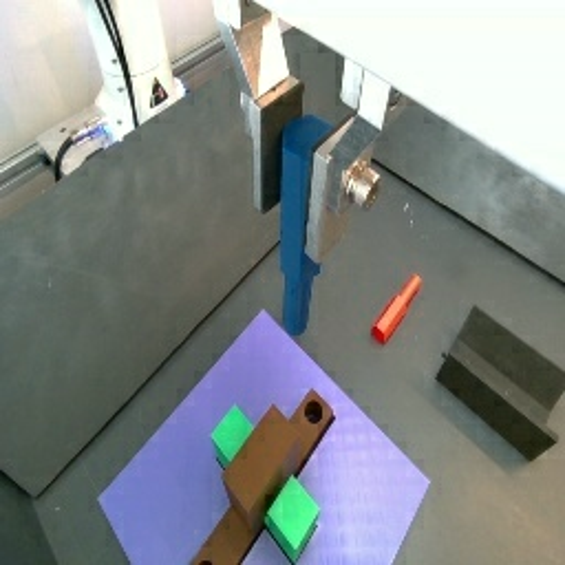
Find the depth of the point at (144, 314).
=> 44.1 cm or so.
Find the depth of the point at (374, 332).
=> 47.3 cm or so.
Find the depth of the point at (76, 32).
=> 78.9 cm or so.
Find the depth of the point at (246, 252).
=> 52.1 cm or so.
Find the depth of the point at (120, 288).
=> 42.5 cm or so.
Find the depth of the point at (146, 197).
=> 44.3 cm or so.
